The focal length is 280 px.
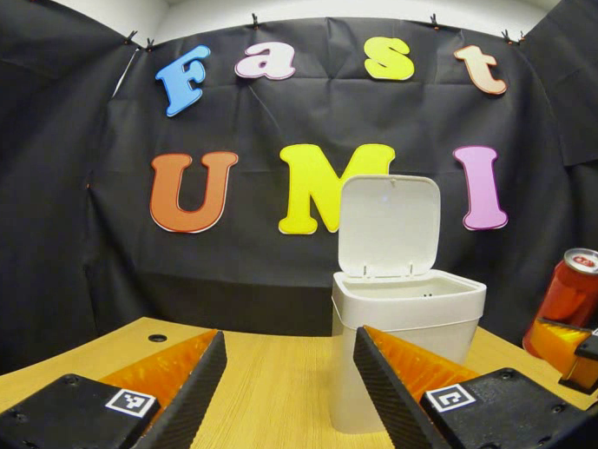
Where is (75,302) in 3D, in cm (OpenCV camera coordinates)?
(-73.2, 30.0, 65.8)

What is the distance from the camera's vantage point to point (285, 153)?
0.774 m

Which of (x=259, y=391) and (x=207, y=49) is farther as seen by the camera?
(x=207, y=49)

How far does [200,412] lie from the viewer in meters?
0.087

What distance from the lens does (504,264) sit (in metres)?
0.660

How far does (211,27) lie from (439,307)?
4.477 feet

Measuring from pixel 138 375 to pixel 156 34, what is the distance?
61.13 inches

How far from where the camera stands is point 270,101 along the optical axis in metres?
0.795

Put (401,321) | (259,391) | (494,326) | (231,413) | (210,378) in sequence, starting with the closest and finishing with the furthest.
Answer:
1. (210,378)
2. (401,321)
3. (231,413)
4. (259,391)
5. (494,326)

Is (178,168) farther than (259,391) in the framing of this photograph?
Yes

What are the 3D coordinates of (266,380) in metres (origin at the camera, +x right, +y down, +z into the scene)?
(-0.064, 0.356, 0.471)

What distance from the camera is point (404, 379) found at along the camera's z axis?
0.295ft

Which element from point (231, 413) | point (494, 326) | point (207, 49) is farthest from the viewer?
point (207, 49)

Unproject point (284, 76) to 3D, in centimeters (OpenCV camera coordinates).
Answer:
(-4.6, -55.5, 79.8)

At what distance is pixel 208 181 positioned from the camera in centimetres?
78.0

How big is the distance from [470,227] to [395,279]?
0.431 m

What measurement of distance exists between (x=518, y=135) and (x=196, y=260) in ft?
3.547

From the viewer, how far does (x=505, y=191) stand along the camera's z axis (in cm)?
65.6

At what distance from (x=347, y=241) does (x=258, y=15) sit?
117.6 cm

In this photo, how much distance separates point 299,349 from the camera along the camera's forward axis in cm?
63.1

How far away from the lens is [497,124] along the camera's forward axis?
64.8cm

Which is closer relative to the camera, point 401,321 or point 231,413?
point 401,321

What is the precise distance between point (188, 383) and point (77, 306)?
92.9 centimetres
